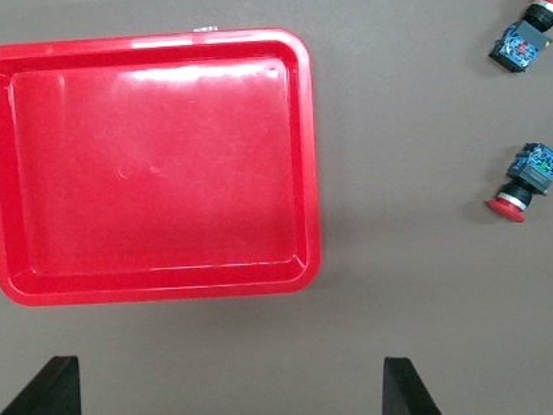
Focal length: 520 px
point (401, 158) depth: 21.0in
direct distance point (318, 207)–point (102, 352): 11.2in
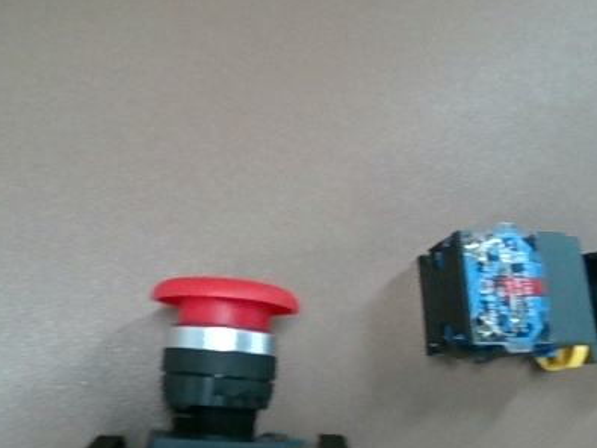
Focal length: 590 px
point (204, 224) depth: 6.9in
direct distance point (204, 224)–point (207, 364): 2.0in
